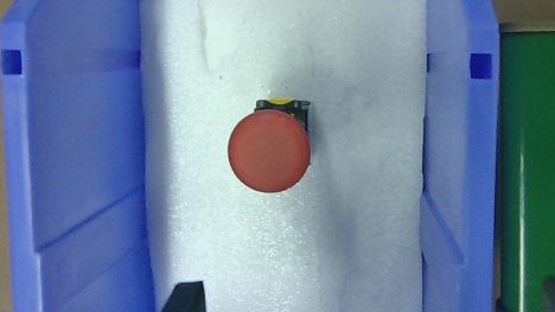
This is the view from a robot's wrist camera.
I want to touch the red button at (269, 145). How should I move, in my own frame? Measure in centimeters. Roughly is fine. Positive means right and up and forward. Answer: -4, +2, +9
